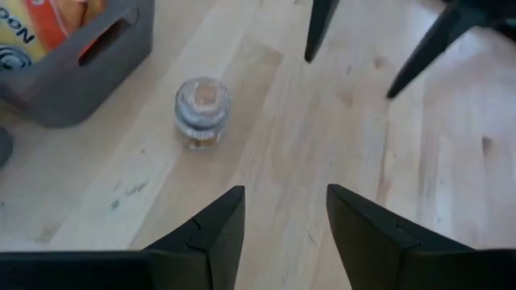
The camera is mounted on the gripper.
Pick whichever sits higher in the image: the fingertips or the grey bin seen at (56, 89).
The grey bin seen at (56, 89)

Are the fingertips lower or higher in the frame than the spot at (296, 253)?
Higher

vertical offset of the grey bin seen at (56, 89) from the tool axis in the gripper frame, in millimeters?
Up by 35mm

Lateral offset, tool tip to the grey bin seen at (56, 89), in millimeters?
Left by 132mm

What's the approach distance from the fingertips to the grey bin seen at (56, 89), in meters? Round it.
~0.06m

